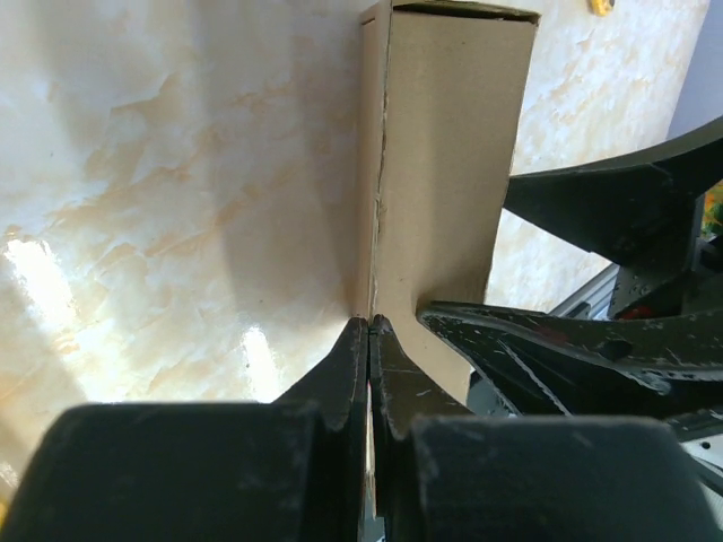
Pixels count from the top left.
Query: Using depth, how far is the spot at pixel (97, 82) from the spot at pixel (90, 383)?
Result: Roughly 12.8 centimeters in a straight line.
Query: how much further is the spot at pixel (241, 324) than the spot at pixel (671, 224) from the cam
Result: About 3.7 centimeters.
Query: Tell me how far into the scene the spot at pixel (417, 136) sits, measured from the camera.
Result: It's about 15.7 centimeters away.
Query: Estimate the distance that separates the spot at pixel (671, 224) and the spot at pixel (241, 324).
Result: It's about 21.9 centimeters.
Query: Along the viewing direction, how far away is the spot at pixel (90, 383)?
Result: 19.7 centimeters, roughly.
Query: Can you tell if the spot at pixel (478, 112) is more than 31 centimeters away from the camera? Reply YES or NO.
Result: NO
